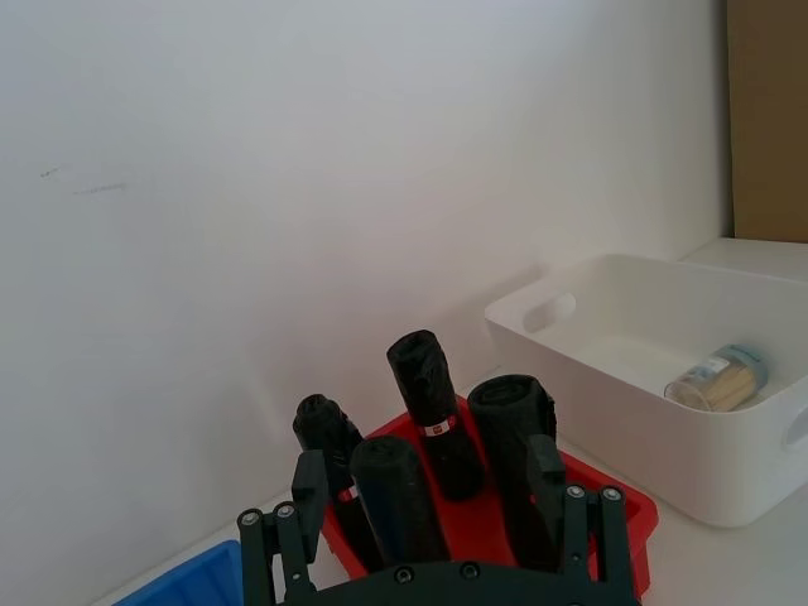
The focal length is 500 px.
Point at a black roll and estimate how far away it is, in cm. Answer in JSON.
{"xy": [417, 359], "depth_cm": 39.6}
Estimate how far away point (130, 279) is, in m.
0.441
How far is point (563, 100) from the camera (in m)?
0.637
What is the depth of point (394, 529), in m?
0.286
